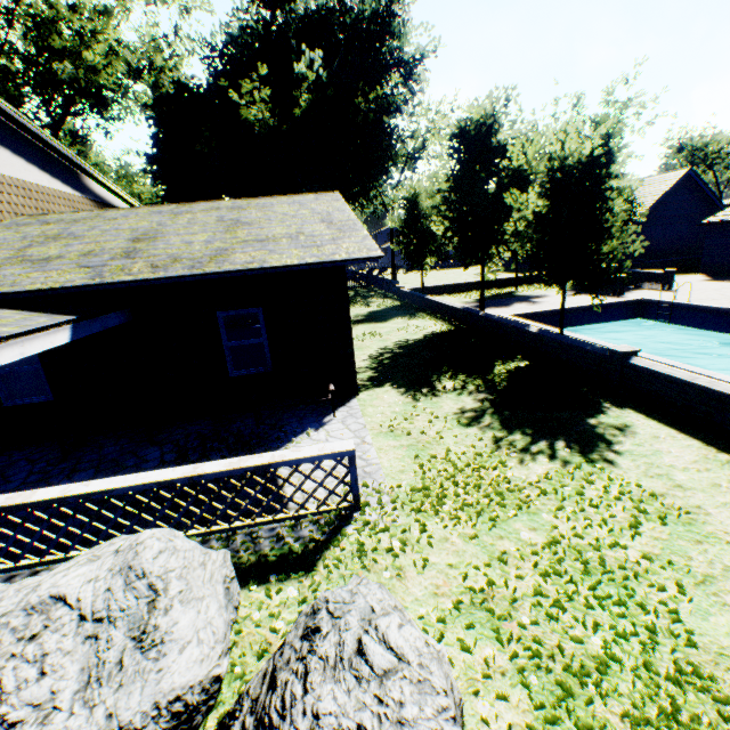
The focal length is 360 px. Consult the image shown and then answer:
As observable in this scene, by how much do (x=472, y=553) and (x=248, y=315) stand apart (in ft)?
70.0

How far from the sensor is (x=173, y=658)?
2.51 meters

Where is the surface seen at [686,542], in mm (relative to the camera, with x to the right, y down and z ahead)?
(3752, 2073, 4266)

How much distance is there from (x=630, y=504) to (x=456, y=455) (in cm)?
248

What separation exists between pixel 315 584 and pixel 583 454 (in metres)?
4.78

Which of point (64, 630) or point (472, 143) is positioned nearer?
point (64, 630)

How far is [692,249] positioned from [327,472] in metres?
41.8

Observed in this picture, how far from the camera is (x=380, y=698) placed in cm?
251

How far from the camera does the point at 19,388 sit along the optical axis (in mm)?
11148

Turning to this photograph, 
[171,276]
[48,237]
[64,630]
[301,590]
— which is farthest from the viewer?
[48,237]

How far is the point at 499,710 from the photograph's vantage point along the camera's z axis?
291 centimetres

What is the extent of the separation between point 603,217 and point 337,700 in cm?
1196

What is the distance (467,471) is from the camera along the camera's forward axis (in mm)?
5883

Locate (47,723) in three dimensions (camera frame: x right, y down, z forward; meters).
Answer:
(-1.83, 2.07, 2.11)

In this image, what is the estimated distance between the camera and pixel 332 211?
35.0 feet

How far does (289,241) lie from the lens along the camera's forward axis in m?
8.24

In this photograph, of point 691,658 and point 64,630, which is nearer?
point 64,630

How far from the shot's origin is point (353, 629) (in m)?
3.09

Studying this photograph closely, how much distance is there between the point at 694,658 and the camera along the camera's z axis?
3.12 meters

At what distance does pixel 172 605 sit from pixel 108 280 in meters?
6.03

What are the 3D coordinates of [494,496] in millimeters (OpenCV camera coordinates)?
(1891, 1925, 5332)

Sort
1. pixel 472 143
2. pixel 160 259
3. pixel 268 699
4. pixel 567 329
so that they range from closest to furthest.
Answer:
pixel 268 699 < pixel 160 259 < pixel 472 143 < pixel 567 329

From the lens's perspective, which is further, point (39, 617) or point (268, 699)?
point (268, 699)
